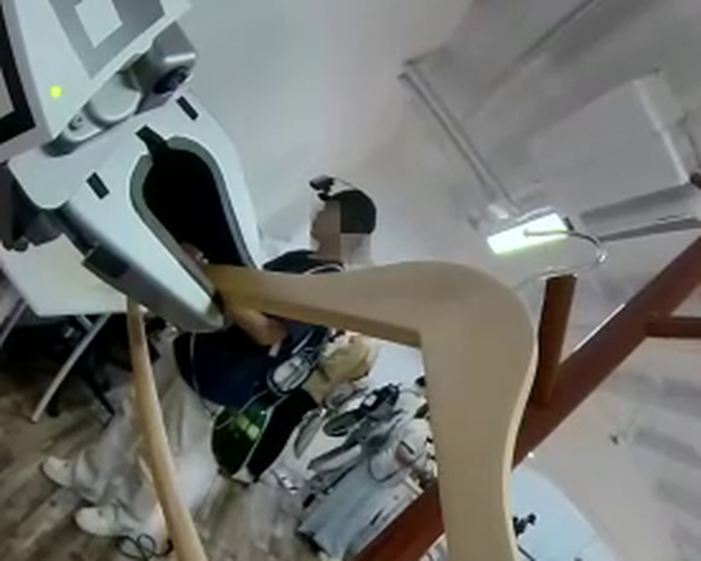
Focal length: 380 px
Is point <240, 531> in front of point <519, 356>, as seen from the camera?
No

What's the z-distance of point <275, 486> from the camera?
3.09 metres

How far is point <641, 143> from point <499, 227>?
1.67 metres

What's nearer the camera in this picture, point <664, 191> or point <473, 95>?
Point <664, 191>

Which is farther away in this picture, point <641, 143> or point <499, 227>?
Point <499, 227>

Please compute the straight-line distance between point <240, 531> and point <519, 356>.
2.59 metres

